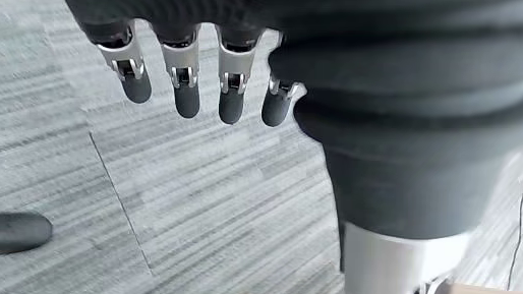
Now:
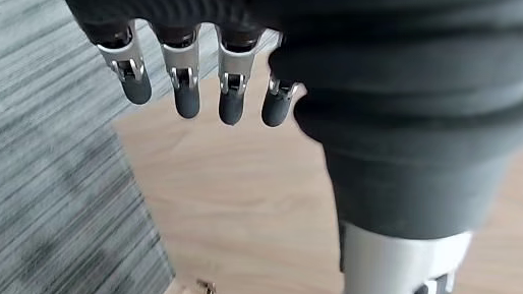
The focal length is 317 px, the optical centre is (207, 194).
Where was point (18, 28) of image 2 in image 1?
[182, 207]
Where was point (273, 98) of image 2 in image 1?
on the gripper
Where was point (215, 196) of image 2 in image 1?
out of view
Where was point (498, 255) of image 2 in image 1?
out of view
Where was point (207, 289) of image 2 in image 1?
out of view
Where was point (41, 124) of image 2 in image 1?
[175, 291]
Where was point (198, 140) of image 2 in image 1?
out of view
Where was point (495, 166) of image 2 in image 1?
on the gripper
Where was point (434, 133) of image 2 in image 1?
on the gripper
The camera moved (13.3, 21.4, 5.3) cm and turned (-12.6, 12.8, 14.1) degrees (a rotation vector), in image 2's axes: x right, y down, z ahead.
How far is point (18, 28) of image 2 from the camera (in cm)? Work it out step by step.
Same point in image 1: (182, 207)
Lens distortion: small
With the camera's turn undone = (182, 207) rotated by (12.6, -12.8, -14.1) degrees = (103, 151)
Disparity in y = 151 - 28 = 123 px
Pixels from centre = 151 - 194 = -43 px
Depth = (focal length * move down - pixels from centre * move ahead) / disparity = (317 * 21.4 - (-43) * 5.3) / 123 = (6783.8 - (-227.9)) / 123 = 7011.7 / 123 = 57.0 cm
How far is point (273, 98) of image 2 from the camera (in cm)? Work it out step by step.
Same point in image 1: it moves with the camera, so can't triangulate
Estimated depth ~ 15.1 cm
